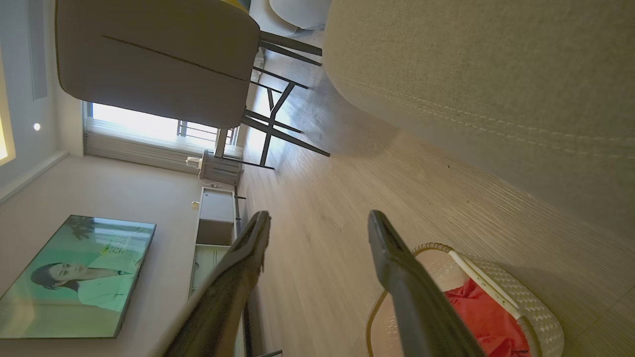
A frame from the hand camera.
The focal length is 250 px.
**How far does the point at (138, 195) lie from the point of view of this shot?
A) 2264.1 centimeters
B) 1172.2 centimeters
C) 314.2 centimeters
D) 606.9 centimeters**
C

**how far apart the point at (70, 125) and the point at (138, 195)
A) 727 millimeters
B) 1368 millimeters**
B

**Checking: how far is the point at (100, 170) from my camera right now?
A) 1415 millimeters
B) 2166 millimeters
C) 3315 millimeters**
C

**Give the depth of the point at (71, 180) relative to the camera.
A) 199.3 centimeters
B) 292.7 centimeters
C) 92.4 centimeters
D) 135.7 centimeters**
B

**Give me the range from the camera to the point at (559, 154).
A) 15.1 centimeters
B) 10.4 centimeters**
A

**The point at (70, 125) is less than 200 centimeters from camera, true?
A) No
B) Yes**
A

